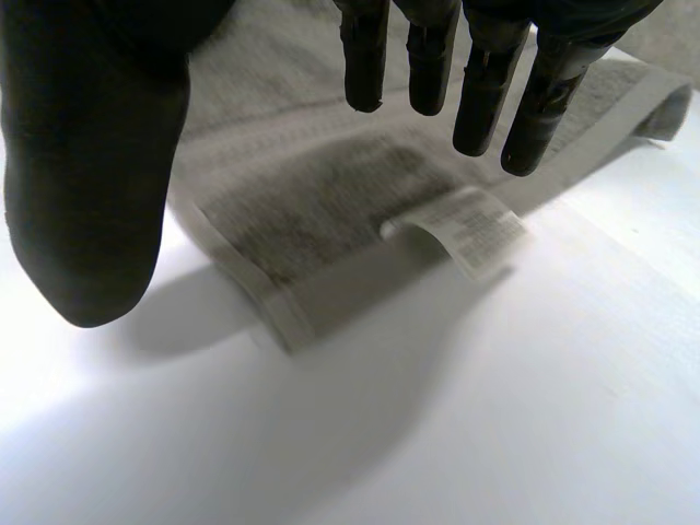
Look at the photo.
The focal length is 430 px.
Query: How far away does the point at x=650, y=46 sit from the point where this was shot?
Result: I'd estimate 611 mm.
